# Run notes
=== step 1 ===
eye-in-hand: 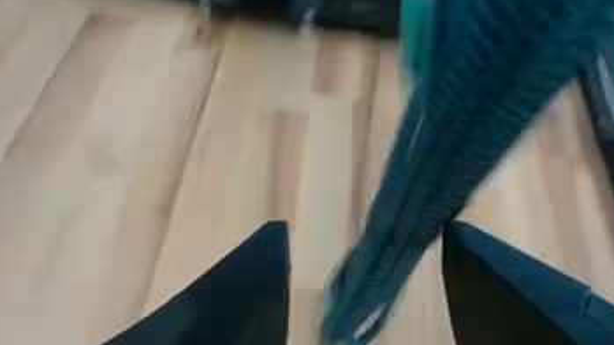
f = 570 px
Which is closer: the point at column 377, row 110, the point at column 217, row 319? the point at column 217, row 319
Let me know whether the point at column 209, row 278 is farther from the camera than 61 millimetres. yes
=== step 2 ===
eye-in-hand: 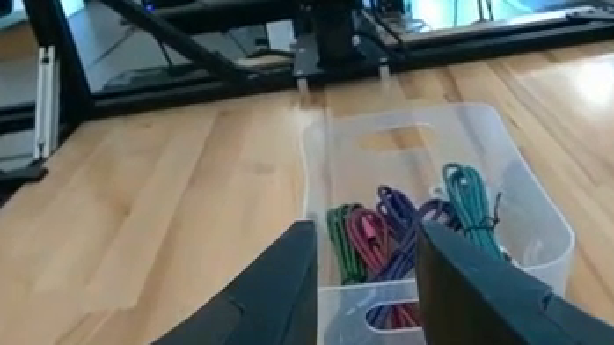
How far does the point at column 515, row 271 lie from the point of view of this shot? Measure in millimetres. 82 millimetres
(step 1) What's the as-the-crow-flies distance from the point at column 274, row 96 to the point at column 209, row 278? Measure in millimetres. 467 millimetres
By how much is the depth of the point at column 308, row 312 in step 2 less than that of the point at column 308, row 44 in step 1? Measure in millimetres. 511 millimetres
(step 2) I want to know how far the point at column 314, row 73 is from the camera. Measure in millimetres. 735 millimetres
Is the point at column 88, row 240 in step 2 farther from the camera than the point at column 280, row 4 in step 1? no
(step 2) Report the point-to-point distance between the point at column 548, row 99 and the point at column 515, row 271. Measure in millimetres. 559 millimetres
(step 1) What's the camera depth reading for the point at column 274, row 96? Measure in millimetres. 535 millimetres
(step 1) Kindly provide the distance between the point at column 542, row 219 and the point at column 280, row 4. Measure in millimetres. 335 millimetres
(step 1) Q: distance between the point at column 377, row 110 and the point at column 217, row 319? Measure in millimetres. 492 millimetres
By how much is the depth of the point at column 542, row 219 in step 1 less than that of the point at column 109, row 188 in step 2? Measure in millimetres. 81 millimetres
